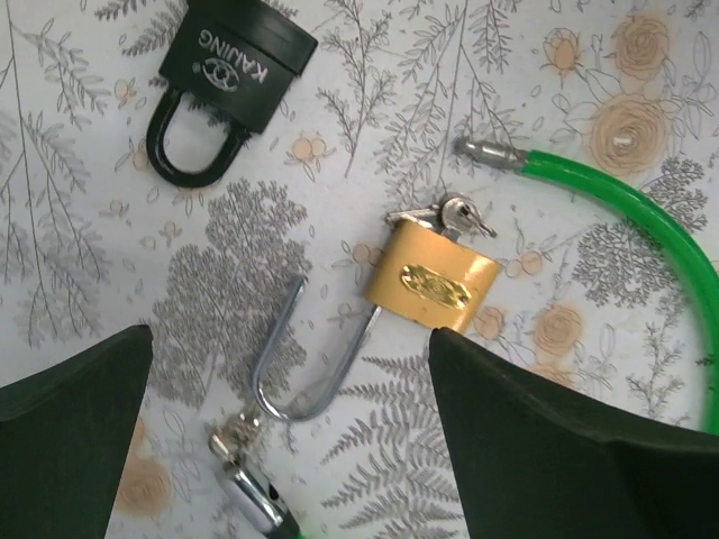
Would a person facing the camera need to reach to their right to get the black padlock near (240, 51)?
A) yes
B) no
=> A)
With y pointing up, when moving the mouse from the brass padlock near (433, 280) to the black padlock near (240, 51), is the vertical offset positive or negative?
A) negative
B) positive
=> B)
Which side of the brass padlock near (433, 280) is the midpoint between the black padlock near (240, 51) and the brass padlock near (433, 280), left or right?
A) right
B) left
=> B)
